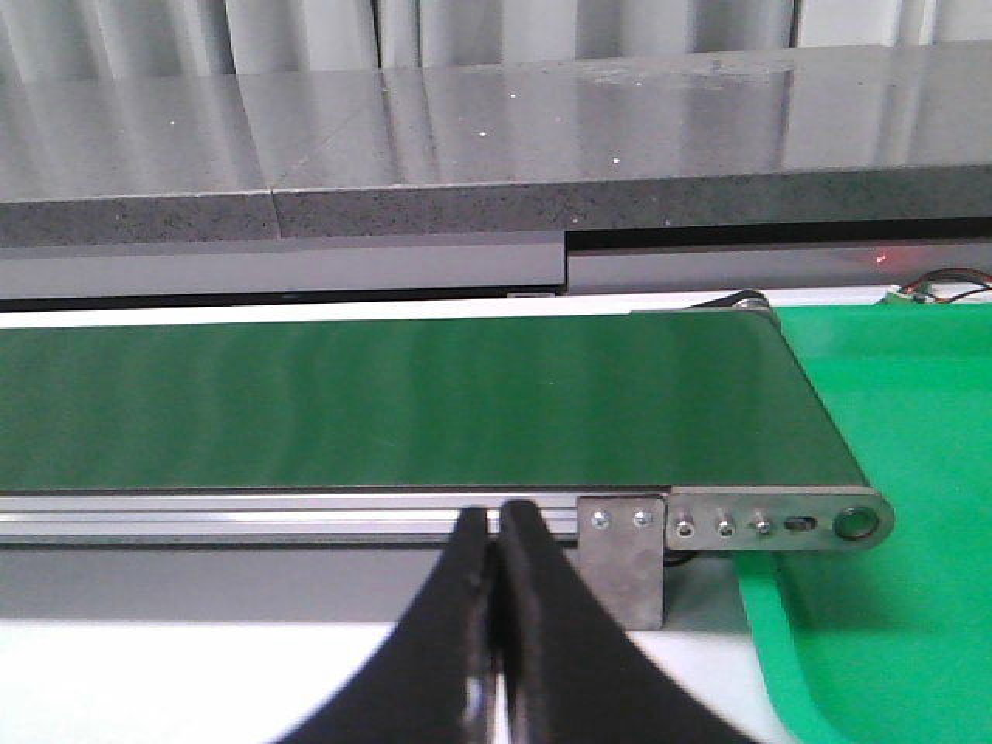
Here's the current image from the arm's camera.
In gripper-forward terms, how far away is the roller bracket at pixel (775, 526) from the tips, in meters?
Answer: 0.148 meters.
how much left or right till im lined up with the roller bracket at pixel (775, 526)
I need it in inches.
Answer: 4.0 inches right.
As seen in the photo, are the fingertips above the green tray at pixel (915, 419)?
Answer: No.
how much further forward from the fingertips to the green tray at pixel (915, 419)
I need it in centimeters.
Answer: 29.8 centimeters.
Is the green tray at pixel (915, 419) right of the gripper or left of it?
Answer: Right.
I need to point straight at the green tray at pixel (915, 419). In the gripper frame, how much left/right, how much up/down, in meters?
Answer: 0.234 meters right and 0.116 meters down.
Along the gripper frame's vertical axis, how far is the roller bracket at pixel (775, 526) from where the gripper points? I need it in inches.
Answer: 3.5 inches down.
